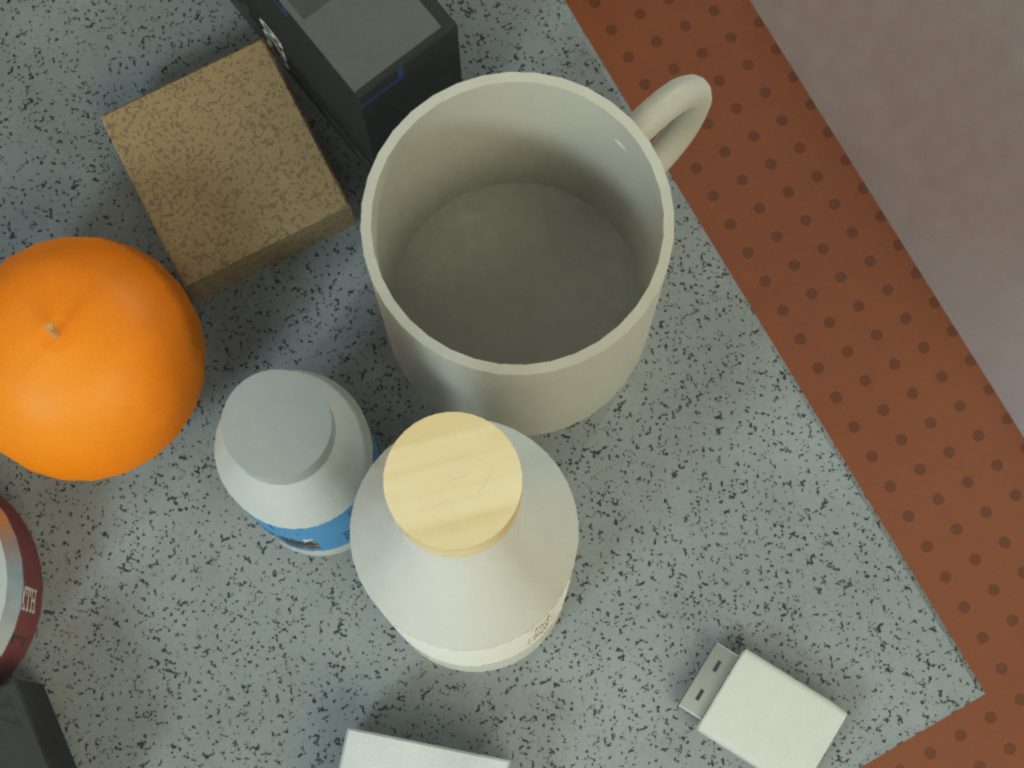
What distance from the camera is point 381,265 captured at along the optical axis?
0.613 meters

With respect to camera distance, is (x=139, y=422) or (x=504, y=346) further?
(x=504, y=346)

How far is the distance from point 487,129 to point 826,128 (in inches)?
32.56

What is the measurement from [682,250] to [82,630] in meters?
0.237

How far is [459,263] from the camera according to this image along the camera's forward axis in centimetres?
67.1

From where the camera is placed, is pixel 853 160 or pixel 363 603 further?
pixel 853 160

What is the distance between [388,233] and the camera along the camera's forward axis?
0.624 m

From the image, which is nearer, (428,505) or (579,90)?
(428,505)

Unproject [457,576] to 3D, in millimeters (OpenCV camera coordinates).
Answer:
(-13, 46, 476)

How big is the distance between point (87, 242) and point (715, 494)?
0.220m

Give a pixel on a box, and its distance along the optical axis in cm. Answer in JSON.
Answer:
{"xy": [228, 170], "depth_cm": 65.6}

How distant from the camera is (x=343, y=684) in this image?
0.649m

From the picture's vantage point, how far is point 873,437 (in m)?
1.363

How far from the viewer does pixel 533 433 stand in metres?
0.660

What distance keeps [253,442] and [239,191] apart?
14.4 centimetres

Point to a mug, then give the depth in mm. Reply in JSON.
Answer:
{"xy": [525, 242], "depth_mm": 673}

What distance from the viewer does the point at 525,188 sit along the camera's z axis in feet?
2.219

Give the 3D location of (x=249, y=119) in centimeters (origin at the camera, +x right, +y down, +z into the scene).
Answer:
(-8.7, -8.8, 65.9)

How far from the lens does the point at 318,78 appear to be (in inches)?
25.04
